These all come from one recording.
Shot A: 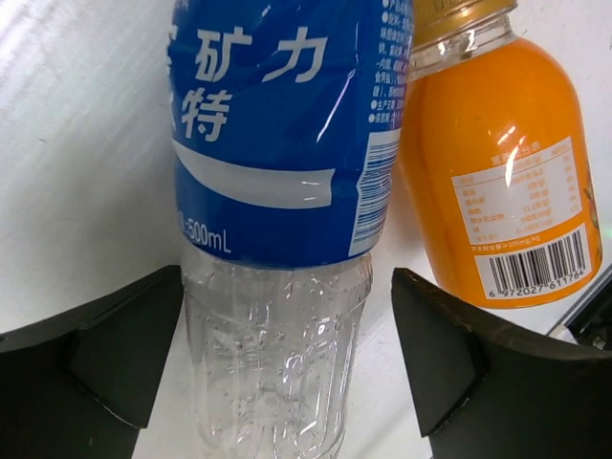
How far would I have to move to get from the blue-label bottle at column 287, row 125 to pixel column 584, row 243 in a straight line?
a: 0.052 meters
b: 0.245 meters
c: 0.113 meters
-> c: 0.113 meters
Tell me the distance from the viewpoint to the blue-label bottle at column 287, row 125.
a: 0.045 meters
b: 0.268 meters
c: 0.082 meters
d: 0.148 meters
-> c: 0.082 meters
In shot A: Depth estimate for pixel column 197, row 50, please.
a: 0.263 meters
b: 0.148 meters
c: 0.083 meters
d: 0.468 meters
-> c: 0.083 meters
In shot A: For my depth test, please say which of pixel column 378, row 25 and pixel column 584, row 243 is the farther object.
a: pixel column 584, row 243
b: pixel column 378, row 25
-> a: pixel column 584, row 243
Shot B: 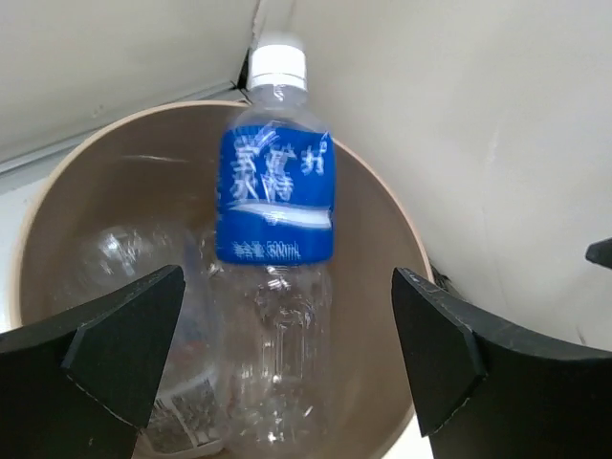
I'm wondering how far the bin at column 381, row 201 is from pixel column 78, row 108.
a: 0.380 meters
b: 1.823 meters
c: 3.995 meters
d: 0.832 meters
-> a: 0.380 meters
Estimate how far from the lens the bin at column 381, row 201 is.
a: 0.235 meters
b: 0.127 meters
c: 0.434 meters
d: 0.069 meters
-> a: 0.235 meters
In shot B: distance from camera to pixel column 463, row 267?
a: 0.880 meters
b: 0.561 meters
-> b: 0.561 meters
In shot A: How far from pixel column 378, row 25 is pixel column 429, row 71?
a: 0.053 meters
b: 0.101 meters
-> a: 0.053 meters
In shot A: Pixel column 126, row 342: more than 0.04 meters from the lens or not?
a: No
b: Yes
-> b: Yes
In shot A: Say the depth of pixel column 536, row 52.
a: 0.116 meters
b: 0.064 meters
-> a: 0.116 meters
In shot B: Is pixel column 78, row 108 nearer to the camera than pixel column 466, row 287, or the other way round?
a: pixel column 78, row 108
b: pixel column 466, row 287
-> a: pixel column 78, row 108
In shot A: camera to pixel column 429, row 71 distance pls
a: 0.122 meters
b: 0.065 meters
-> a: 0.122 meters
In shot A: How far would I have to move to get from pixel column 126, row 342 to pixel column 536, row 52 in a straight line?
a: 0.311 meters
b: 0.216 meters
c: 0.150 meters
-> c: 0.150 meters
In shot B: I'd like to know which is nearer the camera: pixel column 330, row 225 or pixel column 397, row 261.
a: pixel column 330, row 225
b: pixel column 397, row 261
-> a: pixel column 330, row 225
